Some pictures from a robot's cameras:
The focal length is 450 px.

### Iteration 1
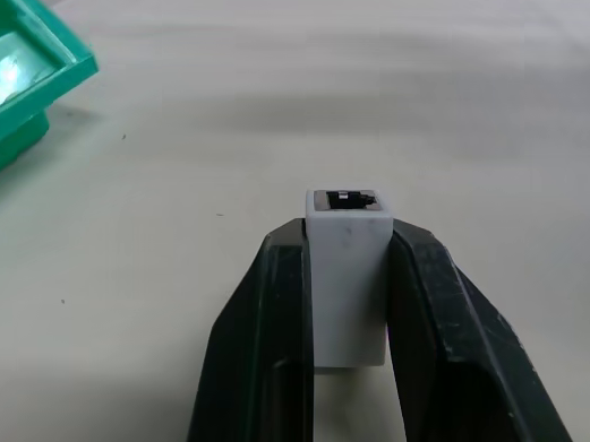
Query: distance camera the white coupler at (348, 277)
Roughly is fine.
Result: 9 cm
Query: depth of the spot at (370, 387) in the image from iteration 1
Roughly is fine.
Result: 9 cm
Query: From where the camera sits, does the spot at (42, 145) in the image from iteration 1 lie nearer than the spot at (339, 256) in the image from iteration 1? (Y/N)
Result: N

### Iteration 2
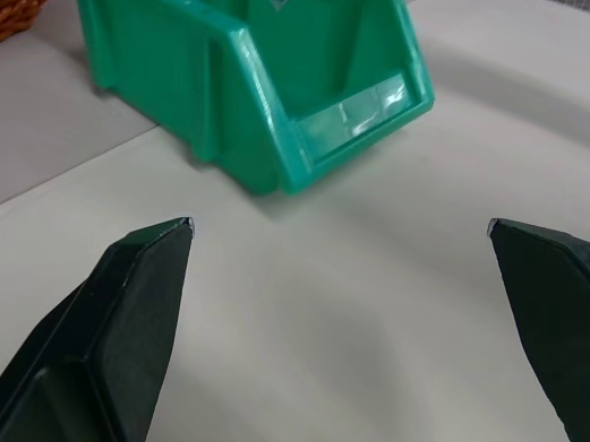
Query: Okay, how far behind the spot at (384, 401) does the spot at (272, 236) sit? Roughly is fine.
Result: 5 cm
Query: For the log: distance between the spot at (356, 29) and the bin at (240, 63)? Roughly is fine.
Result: 10 cm
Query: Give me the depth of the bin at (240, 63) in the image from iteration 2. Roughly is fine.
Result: 16 cm
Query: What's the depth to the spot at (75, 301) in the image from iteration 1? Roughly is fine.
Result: 12 cm
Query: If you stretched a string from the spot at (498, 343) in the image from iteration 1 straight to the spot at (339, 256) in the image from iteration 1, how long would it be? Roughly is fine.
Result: 3 cm
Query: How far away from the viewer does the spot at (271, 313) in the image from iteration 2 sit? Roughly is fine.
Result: 16 cm
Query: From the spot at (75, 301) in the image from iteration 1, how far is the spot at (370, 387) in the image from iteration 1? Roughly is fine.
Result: 8 cm
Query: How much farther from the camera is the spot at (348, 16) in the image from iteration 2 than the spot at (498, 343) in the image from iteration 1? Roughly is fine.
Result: 17 cm
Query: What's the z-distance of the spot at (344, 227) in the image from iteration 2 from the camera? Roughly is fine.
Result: 20 cm
